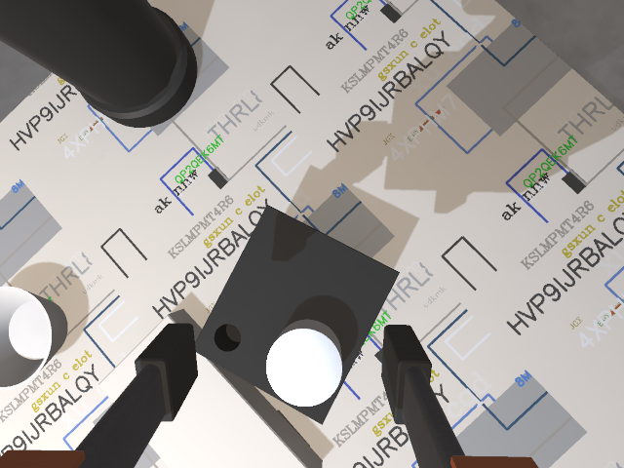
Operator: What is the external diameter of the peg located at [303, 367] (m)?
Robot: 0.037 metres
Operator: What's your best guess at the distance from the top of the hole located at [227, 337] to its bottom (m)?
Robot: 0.020 metres
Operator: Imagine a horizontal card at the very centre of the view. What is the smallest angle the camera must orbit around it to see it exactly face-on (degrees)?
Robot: 6°
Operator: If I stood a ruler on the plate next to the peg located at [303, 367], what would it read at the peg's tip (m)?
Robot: 0.022 metres
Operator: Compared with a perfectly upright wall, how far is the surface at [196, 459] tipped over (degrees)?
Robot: 90°
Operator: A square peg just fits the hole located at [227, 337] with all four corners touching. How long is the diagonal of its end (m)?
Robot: 0.015 metres
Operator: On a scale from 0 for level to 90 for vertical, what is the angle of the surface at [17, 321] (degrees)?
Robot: 0°
